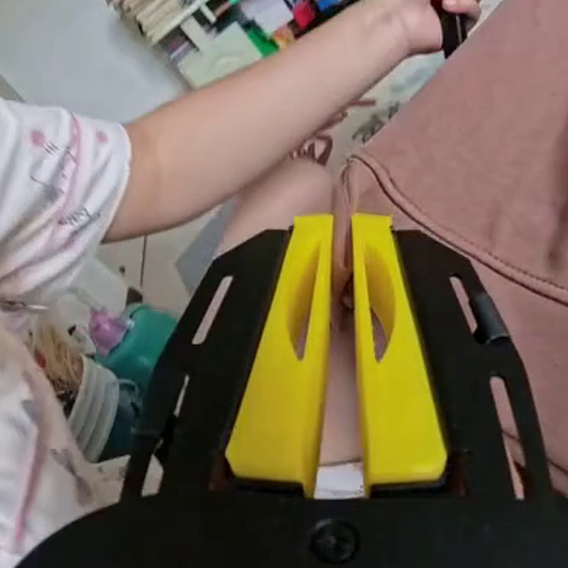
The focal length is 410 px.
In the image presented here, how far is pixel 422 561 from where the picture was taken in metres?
0.045

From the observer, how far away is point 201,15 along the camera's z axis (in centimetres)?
194.0

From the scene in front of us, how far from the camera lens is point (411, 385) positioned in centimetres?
7.2

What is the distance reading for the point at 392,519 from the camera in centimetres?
5.0

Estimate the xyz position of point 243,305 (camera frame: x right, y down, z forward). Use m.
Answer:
(-0.009, 0.005, 0.091)

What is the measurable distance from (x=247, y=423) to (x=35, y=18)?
3069 mm

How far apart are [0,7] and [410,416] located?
10.504 feet

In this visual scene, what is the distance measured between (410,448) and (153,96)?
2.891 metres

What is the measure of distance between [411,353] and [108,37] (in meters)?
2.919

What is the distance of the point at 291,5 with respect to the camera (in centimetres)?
218.8

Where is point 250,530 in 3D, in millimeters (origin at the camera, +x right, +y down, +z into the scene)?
(-5, 34, 51)

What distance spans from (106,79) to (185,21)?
2.640 ft

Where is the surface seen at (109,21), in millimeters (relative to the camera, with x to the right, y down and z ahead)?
(-1184, -1625, 2181)

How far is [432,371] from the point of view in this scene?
7.4 centimetres

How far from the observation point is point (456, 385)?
70 mm

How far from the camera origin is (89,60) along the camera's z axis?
7.491 feet

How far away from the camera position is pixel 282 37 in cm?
221.5

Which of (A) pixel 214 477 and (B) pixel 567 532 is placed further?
(A) pixel 214 477
